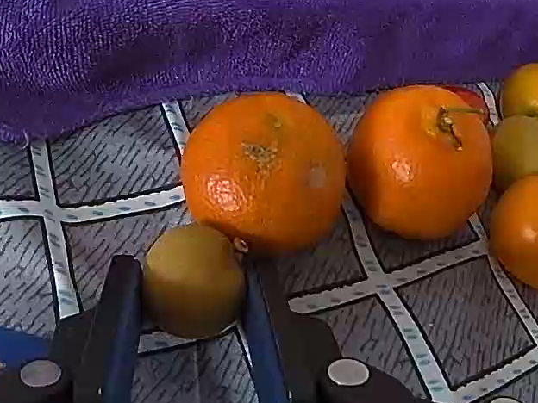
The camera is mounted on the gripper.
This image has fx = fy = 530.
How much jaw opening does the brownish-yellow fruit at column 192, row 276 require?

approximately 0.021 m

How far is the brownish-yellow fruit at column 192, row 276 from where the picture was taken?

approximately 0.108 m

